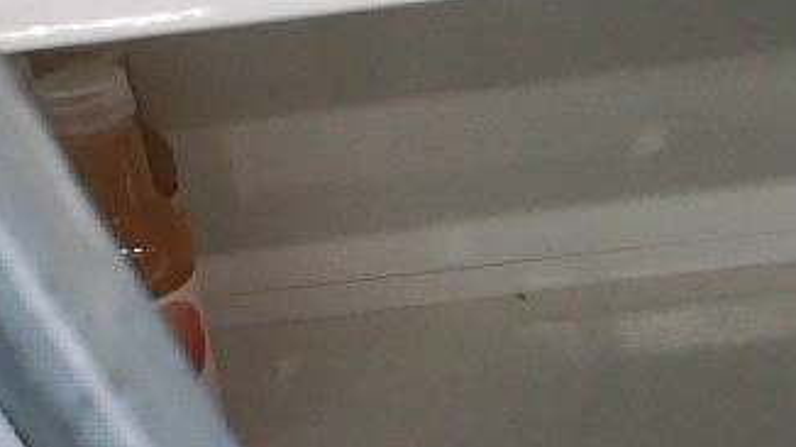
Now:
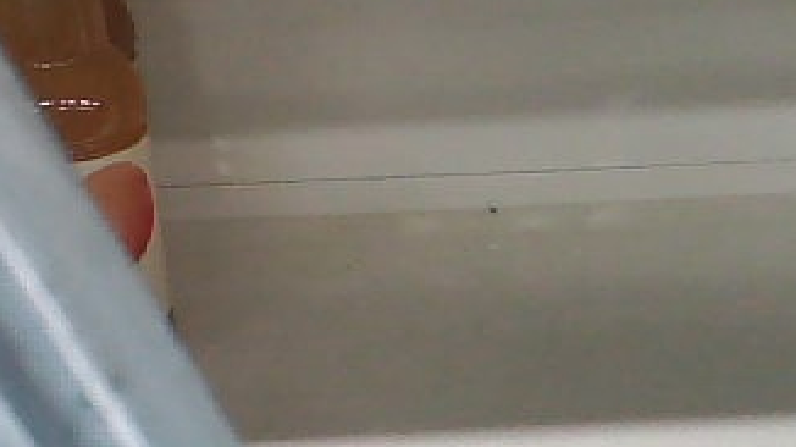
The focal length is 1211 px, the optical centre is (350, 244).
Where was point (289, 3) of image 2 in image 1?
[315, 124]
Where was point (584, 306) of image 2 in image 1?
[613, 392]
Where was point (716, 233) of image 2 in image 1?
[734, 307]
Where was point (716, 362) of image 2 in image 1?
[740, 443]
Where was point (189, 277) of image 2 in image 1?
[240, 385]
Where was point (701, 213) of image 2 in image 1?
[719, 288]
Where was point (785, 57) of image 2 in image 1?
[787, 135]
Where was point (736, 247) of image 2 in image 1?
[754, 322]
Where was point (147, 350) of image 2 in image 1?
on the gripper
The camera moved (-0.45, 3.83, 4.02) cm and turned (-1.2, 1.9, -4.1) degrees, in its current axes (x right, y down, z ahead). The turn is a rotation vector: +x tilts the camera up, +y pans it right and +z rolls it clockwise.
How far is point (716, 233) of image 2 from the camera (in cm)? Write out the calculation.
Match in image 1: (734, 307)
Lens distortion: small
Corrected for the turn = (734, 307) rotated by (1.2, -1.9, 4.1) degrees = (685, 307)
Shift in y = 307 − 233 = 74 px
Pixels from centre = 307 − 244 = 63 px
Depth = (focal length × move down − pixels from centre × move ahead) ÷ shift = (1211 × 3.83 − 63 × 4.02) ÷ 74 = (4638.13 − 253.26) ÷ 74 = 4384.87 ÷ 74 = 59.3 cm
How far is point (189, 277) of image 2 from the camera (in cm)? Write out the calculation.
Match in image 1: (240, 385)
Lens distortion: small
Corrected for the turn = (240, 385) rotated by (1.2, -1.9, 4.1) degrees = (191, 350)
Shift in y = 350 − 277 = 73 px
Pixels from centre = 350 − 244 = 106 px
Depth = (focal length × move down − pixels from centre × move ahead) ÷ shift = (1211 × 3.83 − 106 × 4.02) ÷ 73 = (4638.13 − 426.12) ÷ 73 = 4212.01 ÷ 73 = 57.7 cm
